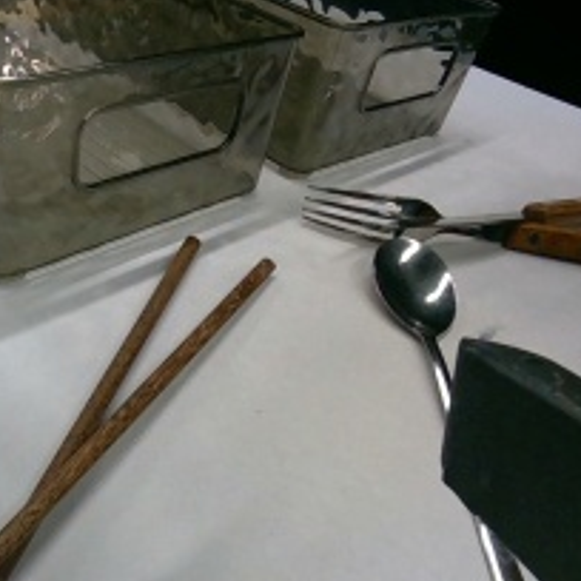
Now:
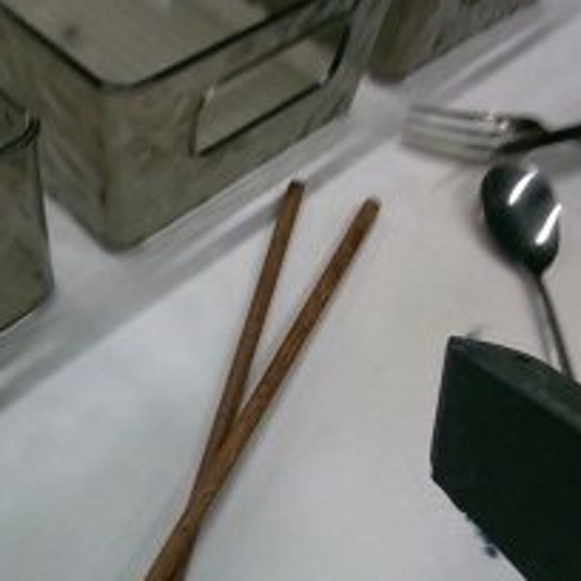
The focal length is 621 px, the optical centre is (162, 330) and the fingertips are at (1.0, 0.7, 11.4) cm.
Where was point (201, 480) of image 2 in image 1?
[32, 500]
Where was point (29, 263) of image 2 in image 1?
out of view
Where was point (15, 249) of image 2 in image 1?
out of view
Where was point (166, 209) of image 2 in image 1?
[50, 245]
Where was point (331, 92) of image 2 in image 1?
[231, 165]
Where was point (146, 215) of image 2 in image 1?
[26, 245]
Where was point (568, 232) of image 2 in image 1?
[463, 306]
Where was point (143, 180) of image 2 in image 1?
[19, 200]
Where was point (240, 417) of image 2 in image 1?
[91, 437]
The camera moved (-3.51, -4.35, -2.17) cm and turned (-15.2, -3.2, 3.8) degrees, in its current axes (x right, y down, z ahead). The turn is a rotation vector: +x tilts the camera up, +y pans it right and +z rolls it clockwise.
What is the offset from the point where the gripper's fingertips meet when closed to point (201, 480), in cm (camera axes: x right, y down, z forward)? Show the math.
Match in image 1: (32, 500)
Lens distortion: small
Corrected for the turn = (32, 500) rotated by (15.2, 3.2, -3.8) degrees = (78, 337)
Disparity in y = 337 - 480 = -143 px
Pixels from centre = 337 - 330 = 7 px
Depth = (focal length × move down - pixels from centre × move ahead) / disparity = (621 × (-4.35) - 7 × (-2.17)) / (-143) = (-2701.35 - (-15.19)) / (-143) = -2686.16 / (-143) = 18.8 cm
Right of the camera = (x - centre x) × depth / focal length = (201 - 162) × 18.8 / 621 = 1.2 cm
Down from the camera = (y - centre y) × depth / focal length = (480 - 330) × 18.8 / 621 = 4.5 cm
From the fingertips = (right, down, depth) - fingertips = (1.2, 4.5, 18.8) - (1.0, 0.7, 11.4) = (0.2, 3.8, 7.4) cm
Between the fingers? no
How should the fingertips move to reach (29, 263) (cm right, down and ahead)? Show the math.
Match in image 1: out of view, so can't triangulate
Depth by eye ≈ 20.5 cm
Right of the camera = (x - centre x) × depth / focal length = (29 - 162) × 20.5 / 621 = -4.4 cm
Down from the camera = (y - centre y) × depth / focal length = (263 - 330) × 20.5 / 621 = -2.2 cm
From the fingertips = (right, down, depth) - fingertips = (-4.4, -2.2, 20.5) - (1.0, 0.7, 11.4) = (-5.4, -2.9, 9.1) cm
Between the fingers? no
